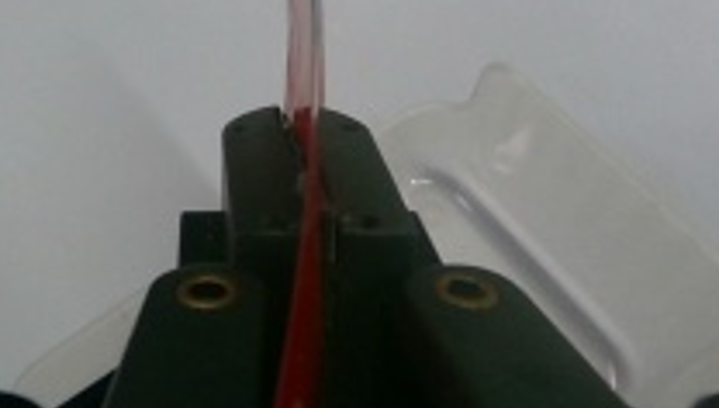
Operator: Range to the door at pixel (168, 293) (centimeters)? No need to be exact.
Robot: This image doesn't seem to have a door in it.
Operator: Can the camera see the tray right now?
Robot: Yes.
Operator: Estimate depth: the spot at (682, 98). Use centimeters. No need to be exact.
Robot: 39 centimeters.
